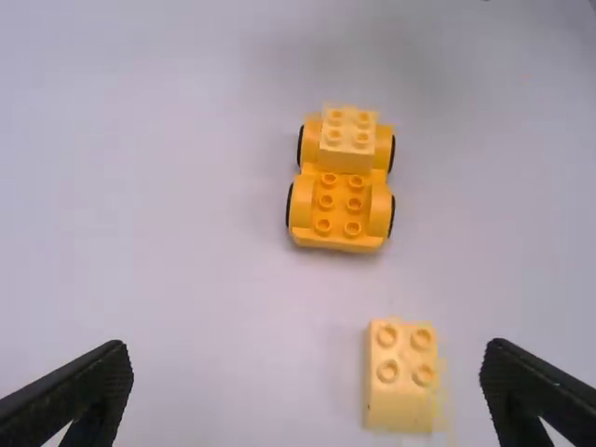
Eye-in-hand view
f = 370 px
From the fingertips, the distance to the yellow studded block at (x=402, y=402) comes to 0.089 m.
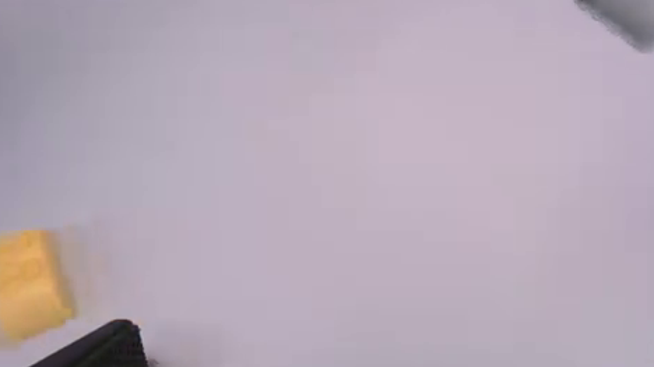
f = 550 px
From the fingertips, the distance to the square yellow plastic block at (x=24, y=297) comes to 0.239 m.
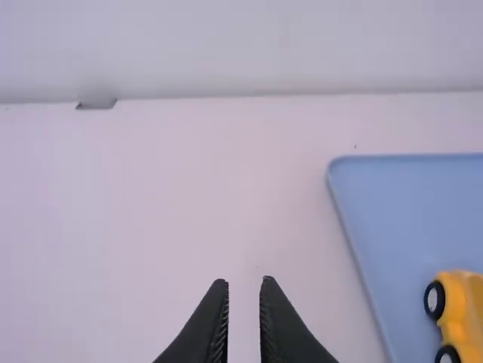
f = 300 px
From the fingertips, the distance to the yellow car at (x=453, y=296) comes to 0.197 m.
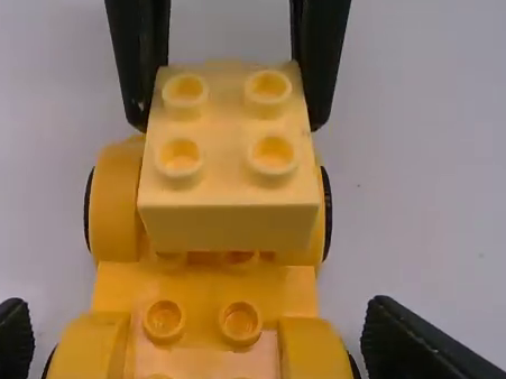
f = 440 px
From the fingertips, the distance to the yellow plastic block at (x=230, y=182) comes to 0.035 m.
